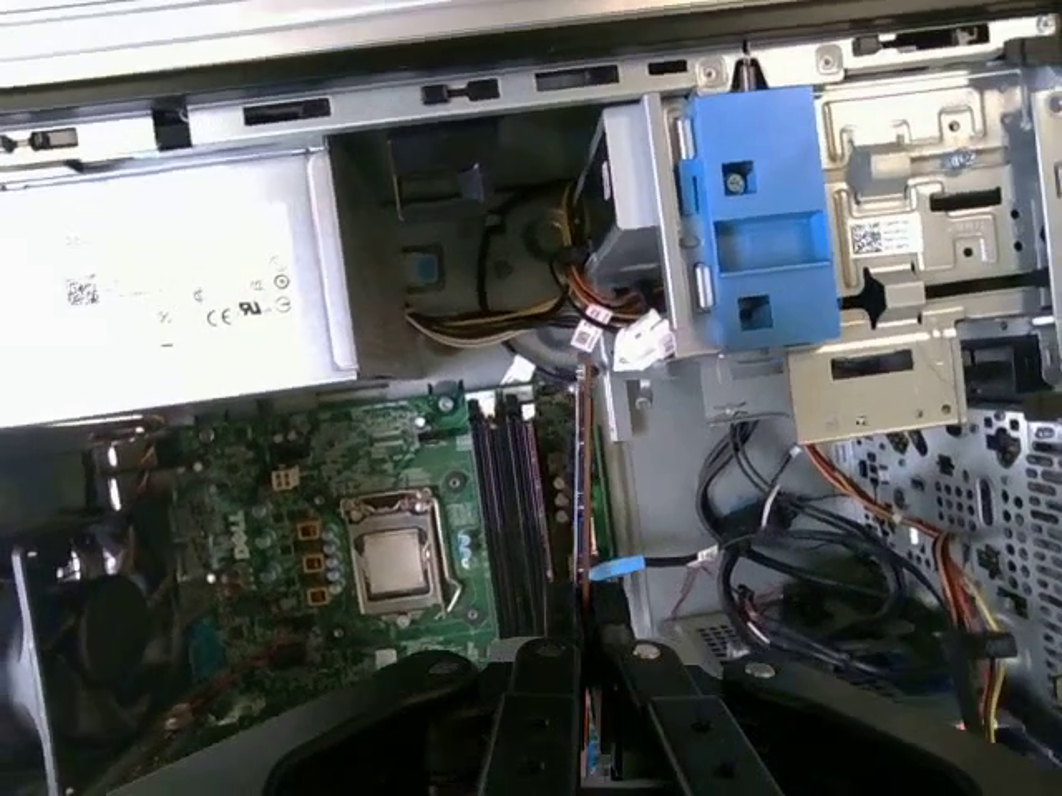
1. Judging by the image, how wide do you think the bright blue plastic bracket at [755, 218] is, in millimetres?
Looks like 45 mm.
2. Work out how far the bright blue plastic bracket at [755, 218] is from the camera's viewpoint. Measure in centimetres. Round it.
It's about 21 cm away.
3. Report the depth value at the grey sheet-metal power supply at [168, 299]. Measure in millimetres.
It's 214 mm away.
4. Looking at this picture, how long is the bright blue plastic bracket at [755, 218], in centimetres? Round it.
My estimate is 8 cm.
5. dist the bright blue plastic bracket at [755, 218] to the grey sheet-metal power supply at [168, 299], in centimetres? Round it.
My estimate is 19 cm.
